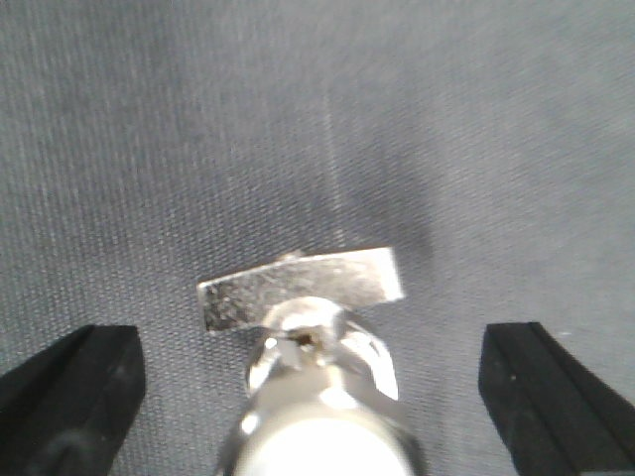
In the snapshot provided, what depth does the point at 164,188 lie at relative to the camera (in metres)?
0.140

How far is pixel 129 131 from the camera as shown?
137 mm

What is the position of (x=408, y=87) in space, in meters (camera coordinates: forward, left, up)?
(0.138, -0.029, 0.036)

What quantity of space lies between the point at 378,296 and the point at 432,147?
0.148 feet

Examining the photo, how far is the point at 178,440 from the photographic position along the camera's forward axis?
14.8 centimetres

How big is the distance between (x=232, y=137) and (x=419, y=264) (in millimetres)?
65

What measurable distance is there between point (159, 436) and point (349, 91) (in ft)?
0.381

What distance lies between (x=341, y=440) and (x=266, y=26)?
4.14 inches

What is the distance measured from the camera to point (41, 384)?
8.4 cm

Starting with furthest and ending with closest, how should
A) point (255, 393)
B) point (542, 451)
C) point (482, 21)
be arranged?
point (482, 21) → point (255, 393) → point (542, 451)

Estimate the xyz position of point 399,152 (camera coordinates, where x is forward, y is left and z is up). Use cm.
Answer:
(14.0, -2.7, 1.8)

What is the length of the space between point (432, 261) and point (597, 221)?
4.9 cm

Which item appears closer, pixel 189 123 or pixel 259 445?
pixel 259 445

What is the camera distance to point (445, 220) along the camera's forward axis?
143 mm

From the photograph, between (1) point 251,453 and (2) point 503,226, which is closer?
(1) point 251,453

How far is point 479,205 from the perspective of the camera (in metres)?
0.143

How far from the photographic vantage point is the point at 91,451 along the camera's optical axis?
3.23 inches

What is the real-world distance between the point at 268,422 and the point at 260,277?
4.8 cm

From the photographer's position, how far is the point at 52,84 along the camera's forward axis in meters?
0.136

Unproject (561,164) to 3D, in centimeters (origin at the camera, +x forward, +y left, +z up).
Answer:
(14.1, -7.3, 1.5)

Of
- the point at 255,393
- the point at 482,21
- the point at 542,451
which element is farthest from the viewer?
the point at 482,21

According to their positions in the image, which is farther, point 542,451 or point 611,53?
point 611,53

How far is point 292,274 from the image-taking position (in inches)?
5.12
